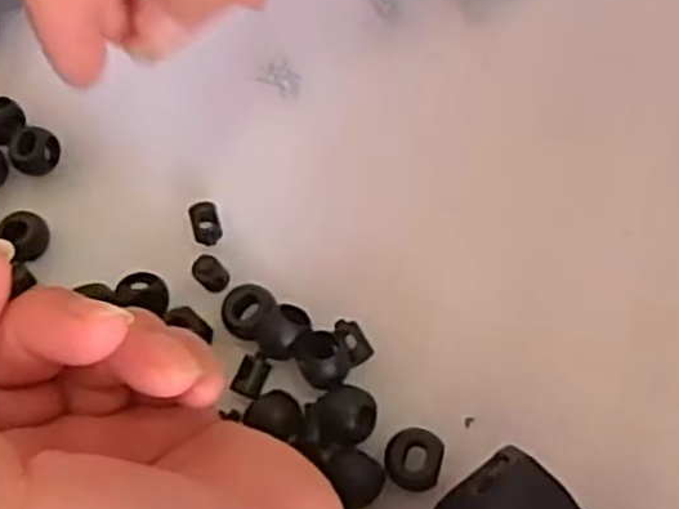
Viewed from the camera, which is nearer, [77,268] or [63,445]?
[63,445]

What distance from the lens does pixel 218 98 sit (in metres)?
0.340

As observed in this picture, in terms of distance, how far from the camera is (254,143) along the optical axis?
332 millimetres

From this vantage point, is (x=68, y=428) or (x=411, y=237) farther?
(x=411, y=237)

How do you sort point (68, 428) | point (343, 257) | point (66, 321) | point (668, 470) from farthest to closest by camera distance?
1. point (343, 257)
2. point (668, 470)
3. point (68, 428)
4. point (66, 321)

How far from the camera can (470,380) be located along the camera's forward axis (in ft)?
0.959

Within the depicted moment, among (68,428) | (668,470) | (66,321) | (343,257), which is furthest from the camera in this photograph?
(343,257)

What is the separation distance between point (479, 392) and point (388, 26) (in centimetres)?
14.9

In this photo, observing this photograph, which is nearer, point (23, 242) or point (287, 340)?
point (287, 340)

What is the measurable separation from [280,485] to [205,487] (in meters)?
0.022

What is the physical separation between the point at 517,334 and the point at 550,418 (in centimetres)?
3.1

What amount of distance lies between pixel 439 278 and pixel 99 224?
0.134 meters

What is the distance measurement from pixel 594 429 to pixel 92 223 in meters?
0.201

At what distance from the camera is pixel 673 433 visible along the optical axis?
27.7 cm

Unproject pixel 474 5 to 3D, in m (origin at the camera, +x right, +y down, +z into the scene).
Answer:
(0.054, -0.099, 0.341)

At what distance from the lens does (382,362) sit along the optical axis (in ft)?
0.973

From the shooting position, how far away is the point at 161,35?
0.259 metres

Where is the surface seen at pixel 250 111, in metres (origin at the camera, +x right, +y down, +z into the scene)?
(-0.035, -0.056, 0.336)

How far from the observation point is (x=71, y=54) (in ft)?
0.840

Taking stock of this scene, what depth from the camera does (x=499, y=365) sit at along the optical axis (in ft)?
0.964

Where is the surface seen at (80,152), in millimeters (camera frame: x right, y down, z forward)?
(-105, -41, 345)

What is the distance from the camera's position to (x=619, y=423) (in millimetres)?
280

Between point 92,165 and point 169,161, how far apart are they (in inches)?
1.31
